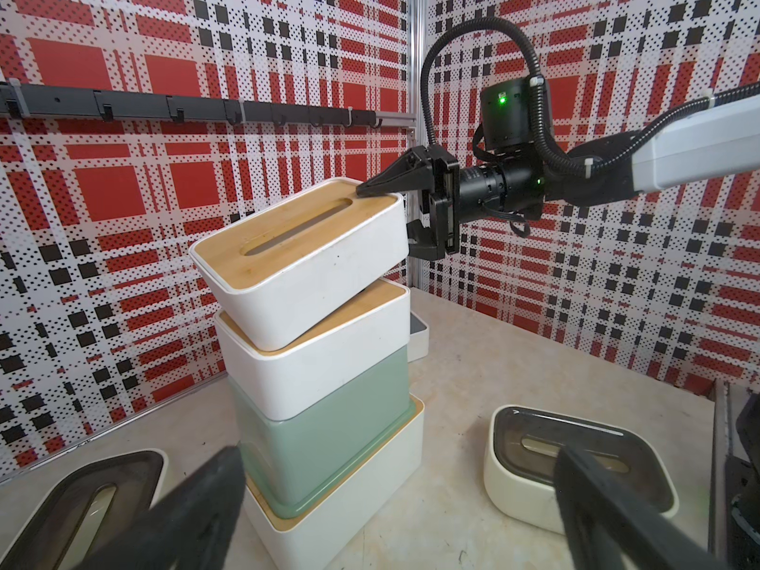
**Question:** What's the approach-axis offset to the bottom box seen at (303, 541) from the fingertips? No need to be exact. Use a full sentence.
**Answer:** Only counting the approach direction, the bottom box seen at (303, 541) is forward of the fingertip plane by 0.10 metres.

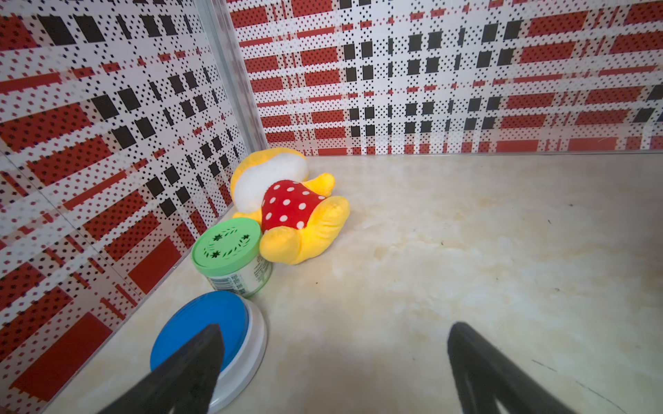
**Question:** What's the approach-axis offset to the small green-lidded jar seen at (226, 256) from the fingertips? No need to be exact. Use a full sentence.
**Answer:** Only counting the approach direction, the small green-lidded jar seen at (226, 256) is forward of the fingertip plane by 0.12 metres.

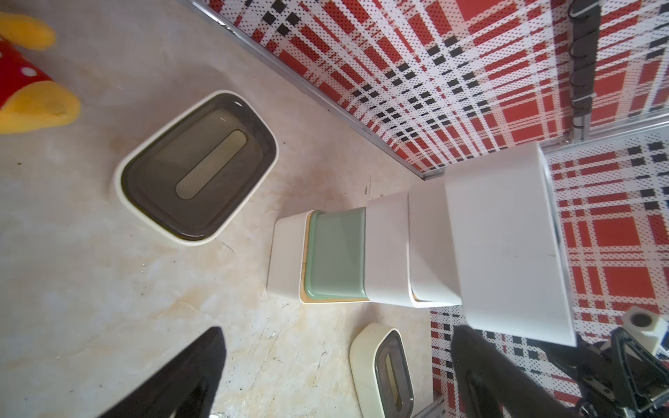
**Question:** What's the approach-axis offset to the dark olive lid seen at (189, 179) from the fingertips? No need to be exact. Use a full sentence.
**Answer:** Only counting the approach direction, the dark olive lid seen at (189, 179) is forward of the fingertip plane by 0.20 metres.

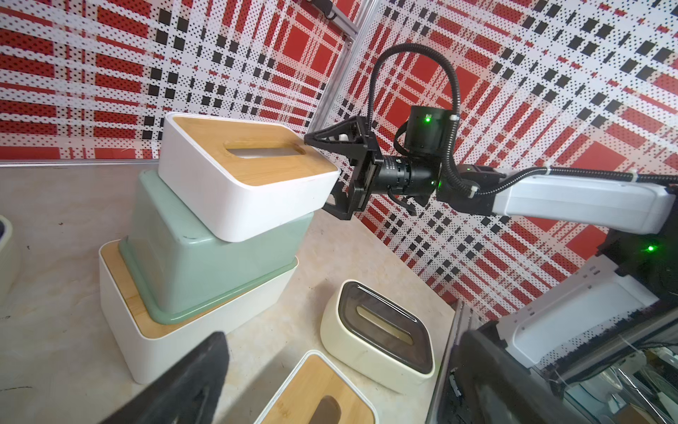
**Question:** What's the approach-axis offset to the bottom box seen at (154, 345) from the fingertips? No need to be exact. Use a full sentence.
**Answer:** Only counting the approach direction, the bottom box seen at (154, 345) is forward of the fingertip plane by 0.09 metres.

